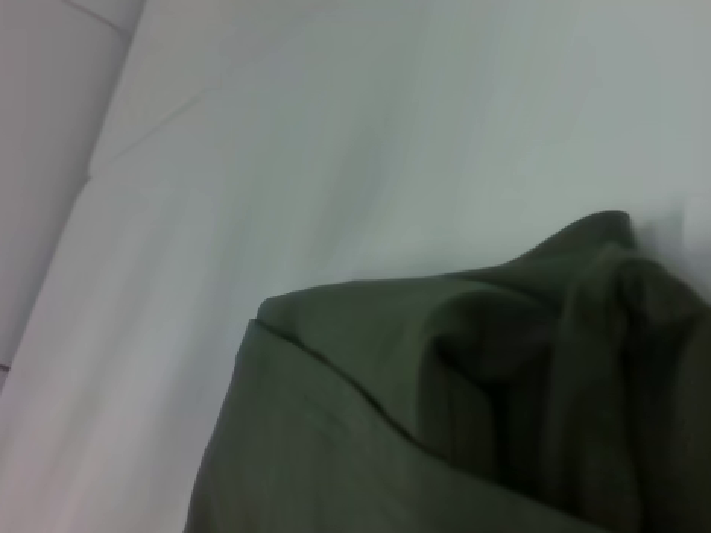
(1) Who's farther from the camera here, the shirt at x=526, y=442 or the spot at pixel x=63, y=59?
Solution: The spot at pixel x=63, y=59.
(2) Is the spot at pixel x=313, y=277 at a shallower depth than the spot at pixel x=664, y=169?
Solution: No.
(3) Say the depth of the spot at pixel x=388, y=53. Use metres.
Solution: 0.493 metres.
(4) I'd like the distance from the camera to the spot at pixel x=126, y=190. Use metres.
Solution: 0.819 metres.
